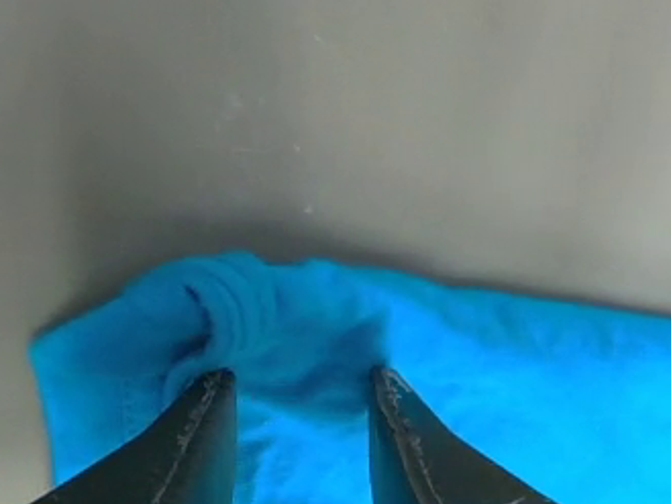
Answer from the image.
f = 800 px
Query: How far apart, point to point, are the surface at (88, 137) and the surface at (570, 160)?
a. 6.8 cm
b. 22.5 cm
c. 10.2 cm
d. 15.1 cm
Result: c. 10.2 cm
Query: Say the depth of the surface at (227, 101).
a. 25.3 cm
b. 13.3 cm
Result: b. 13.3 cm
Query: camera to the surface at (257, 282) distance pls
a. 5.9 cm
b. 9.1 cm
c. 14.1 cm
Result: c. 14.1 cm
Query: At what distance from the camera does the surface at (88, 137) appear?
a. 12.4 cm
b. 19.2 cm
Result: a. 12.4 cm
